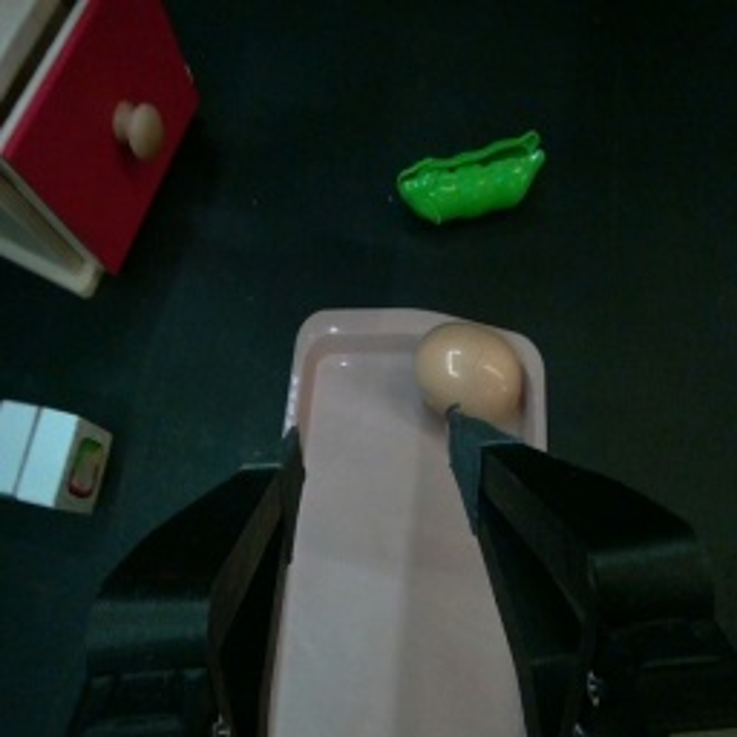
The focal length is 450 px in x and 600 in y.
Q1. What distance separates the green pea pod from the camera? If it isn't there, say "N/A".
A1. ~28.8 cm.

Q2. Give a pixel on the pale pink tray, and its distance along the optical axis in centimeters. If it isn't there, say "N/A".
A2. (375,577), 25.0 cm

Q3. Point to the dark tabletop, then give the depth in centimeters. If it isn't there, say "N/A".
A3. (634,260), 29.7 cm

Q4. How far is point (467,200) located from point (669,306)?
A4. ~14.1 cm.

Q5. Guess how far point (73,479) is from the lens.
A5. ~24.3 cm.

